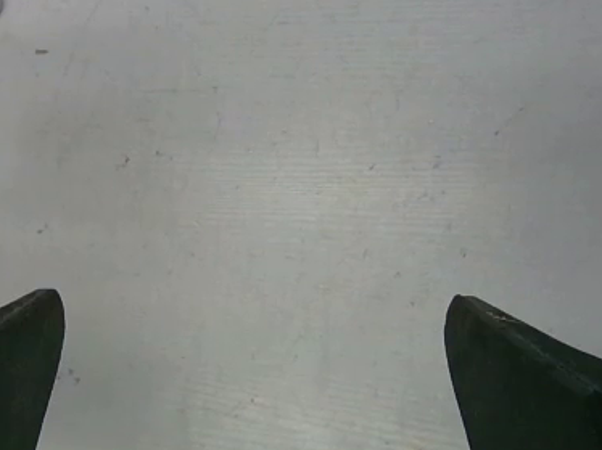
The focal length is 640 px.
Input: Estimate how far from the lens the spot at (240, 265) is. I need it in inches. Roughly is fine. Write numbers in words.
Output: Fifteen inches.
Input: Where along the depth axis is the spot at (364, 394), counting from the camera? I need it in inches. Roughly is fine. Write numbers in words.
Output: Fourteen inches.
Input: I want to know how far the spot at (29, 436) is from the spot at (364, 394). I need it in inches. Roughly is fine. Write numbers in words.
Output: Ten inches.
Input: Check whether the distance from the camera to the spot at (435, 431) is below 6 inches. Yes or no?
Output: No.
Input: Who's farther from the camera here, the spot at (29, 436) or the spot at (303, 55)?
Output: The spot at (303, 55).
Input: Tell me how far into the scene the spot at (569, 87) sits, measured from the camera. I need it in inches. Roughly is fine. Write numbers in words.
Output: Fourteen inches.
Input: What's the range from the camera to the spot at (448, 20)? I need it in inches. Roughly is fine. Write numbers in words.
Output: Fourteen inches.
